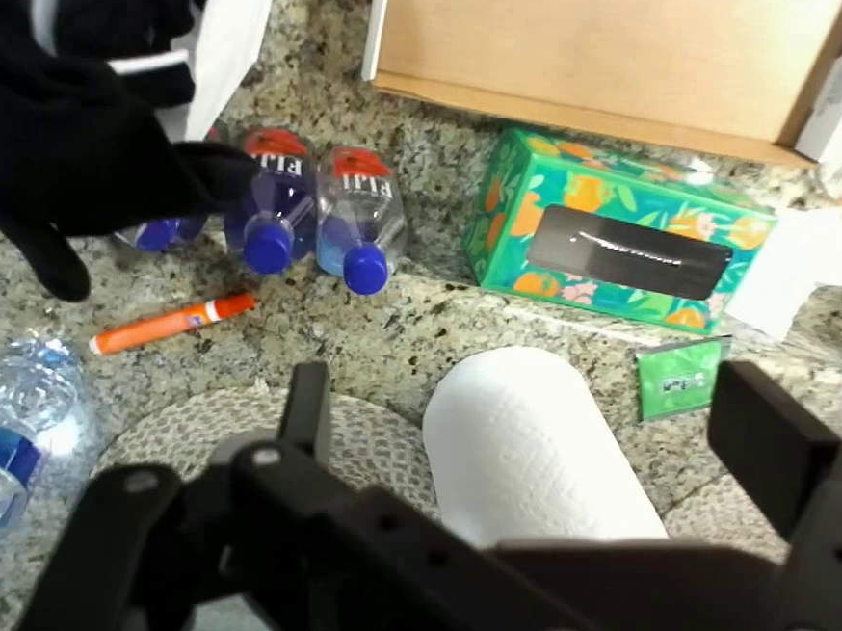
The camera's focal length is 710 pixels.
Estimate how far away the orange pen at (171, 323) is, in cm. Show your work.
True size ≈ 13.0 cm
Endpoints: (91, 347), (253, 299)
Apparent size = √((253 − 91)² + (347 − 299)²) = 169 px
Distance = focal length × true size ÷ apparent size = 710 × 13.0 ÷ 169 = 54.6 cm
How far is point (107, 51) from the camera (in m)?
0.248
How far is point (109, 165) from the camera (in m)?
0.251
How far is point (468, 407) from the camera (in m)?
0.561
